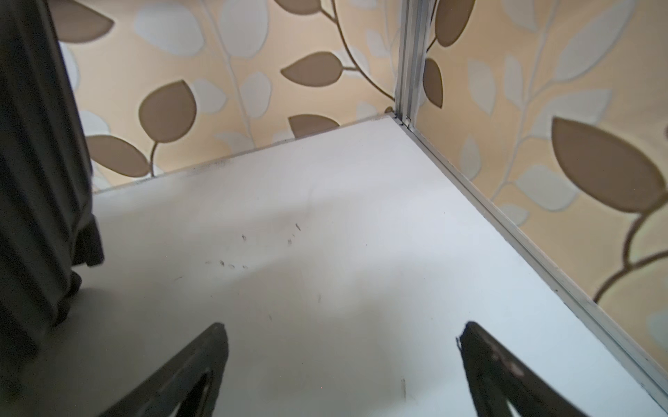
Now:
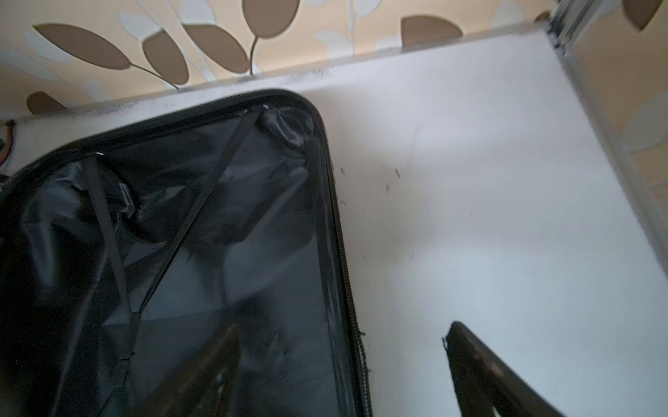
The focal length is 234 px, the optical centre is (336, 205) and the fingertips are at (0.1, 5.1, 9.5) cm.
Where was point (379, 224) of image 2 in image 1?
[284, 276]
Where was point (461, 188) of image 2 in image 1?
[354, 226]
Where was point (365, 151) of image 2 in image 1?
[266, 215]
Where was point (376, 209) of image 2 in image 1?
[280, 263]
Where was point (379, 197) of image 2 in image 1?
[282, 251]
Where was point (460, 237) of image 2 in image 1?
[361, 266]
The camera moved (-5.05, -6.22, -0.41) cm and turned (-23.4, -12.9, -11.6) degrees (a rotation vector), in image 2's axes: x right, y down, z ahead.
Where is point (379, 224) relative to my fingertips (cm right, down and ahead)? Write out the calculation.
Same point in image 1: (284, 276)
Lens distortion: small
With the camera's turn undone = (284, 276) rotated by (23.4, 12.9, 11.6) degrees = (336, 172)
Shift in y = 172 - 224 = -52 px
Pixels from centre = 172 - 205 = -33 px
Depth = (focal length * move down - pixels from centre * move ahead) / shift = (234 * (-6.22) - (-33) * (-0.41)) / (-52) = (-1455.48 - 13.53) / (-52) = -1469.01 / (-52) = 28.3 cm
Right of the camera ~ 5.3 cm
Down from the camera ~ 2.1 cm
From the fingertips = (right, down, depth) - fingertips = (5.3, 2.1, 28.3) - (0.1, 5.1, 9.5) = (5.2, -3.0, 18.8) cm
Between the fingers? no
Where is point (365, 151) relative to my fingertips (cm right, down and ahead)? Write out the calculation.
Same point in image 1: (266, 215)
Lens distortion: small, but non-square pixels can throw off triangulation
Depth by eye ~ 31.3 cm
Right of the camera ~ 4.0 cm
Down from the camera ~ -6.8 cm
From the fingertips = (right, down, depth) - fingertips = (4.0, -6.8, 31.3) - (0.1, 5.1, 9.5) = (3.9, -11.9, 21.8) cm
Between the fingers? no
